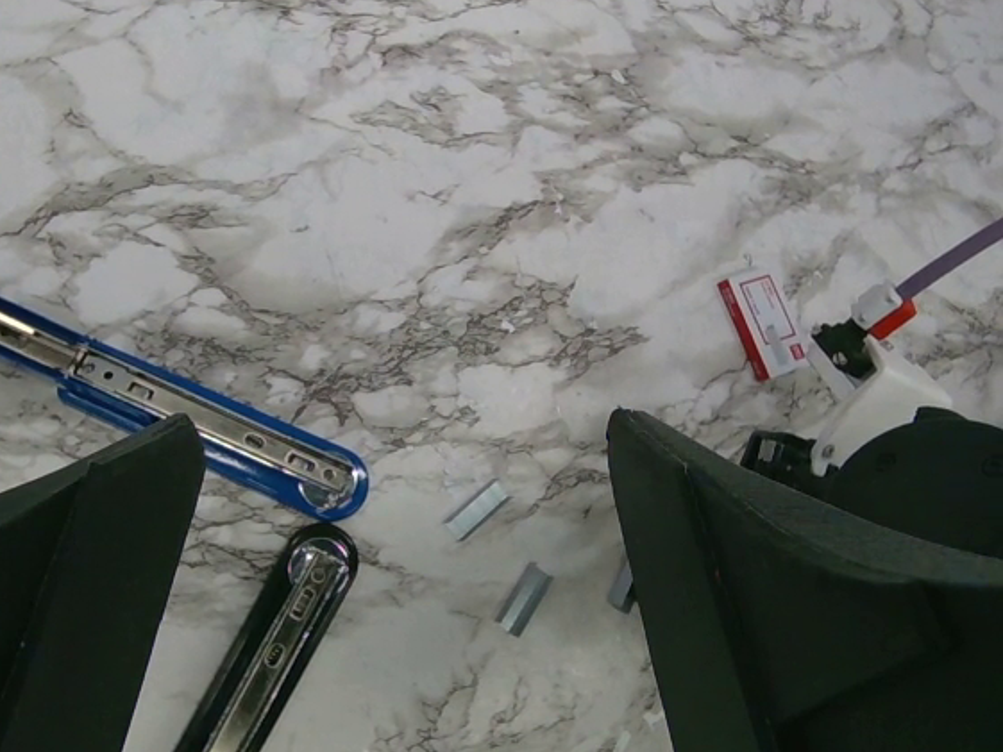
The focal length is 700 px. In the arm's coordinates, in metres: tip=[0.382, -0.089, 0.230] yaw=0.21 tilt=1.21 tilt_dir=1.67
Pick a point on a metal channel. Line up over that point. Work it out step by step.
Metal channel: at (235, 433)
Spot straight below the gripper: (304, 508)
Offset right in the picture ≈ -0.035 m
Offset up in the picture ≈ 0.032 m
Picture right, in the arm's axes = (cos(yaw), sin(yaw)) = (cos(0.21), sin(0.21)) = (0.978, 0.208)
Picture up, in the arm's axes = (-sin(yaw), cos(yaw)) = (-0.208, 0.978)
Move = offset right · picture right + offset up · picture up = -0.035 · (0.978, 0.208) + 0.032 · (-0.208, 0.978) = (-0.041, 0.024) m
New position = tip + move = (0.382, -0.089) + (-0.041, 0.024) = (0.341, -0.065) m
Length of the move = √((-0.041)² + 0.024²) = 0.048 m
Lined up already (within 0.02 m)? 0.048 ≥ 0.02, so no
